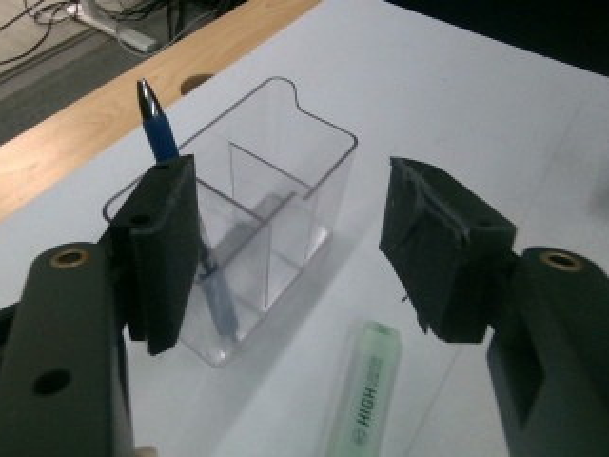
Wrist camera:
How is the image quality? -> Slightly soft and grainy
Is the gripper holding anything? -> No, its jaws are open with nothing gripped between them.
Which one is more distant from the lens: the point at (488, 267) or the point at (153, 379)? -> point at (153, 379)
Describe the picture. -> Two dark gripper jaws frame a clear divided organizer with a blue pen in it and a green highlighter lying on a white surface.
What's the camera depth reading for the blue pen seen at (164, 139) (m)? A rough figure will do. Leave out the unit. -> 0.17
